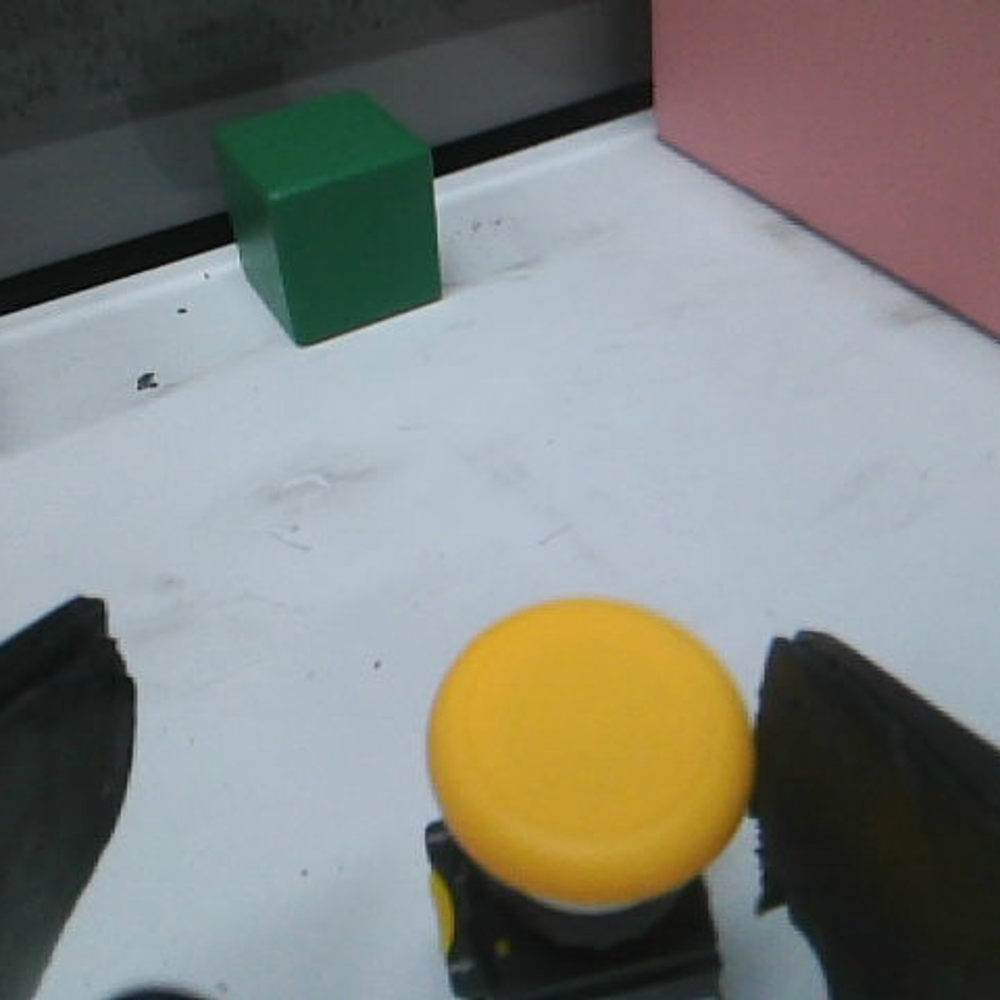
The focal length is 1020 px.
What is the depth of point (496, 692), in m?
0.12
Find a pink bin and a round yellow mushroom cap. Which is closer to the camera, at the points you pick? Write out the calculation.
Pink bin: pixel (940, 134), depth ≈ 26.0 cm
Round yellow mushroom cap: pixel (592, 759), depth ≈ 11.4 cm
Depths: 11.4 < 26.0
Closer: round yellow mushroom cap
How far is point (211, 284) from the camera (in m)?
0.33
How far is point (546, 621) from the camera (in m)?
0.13
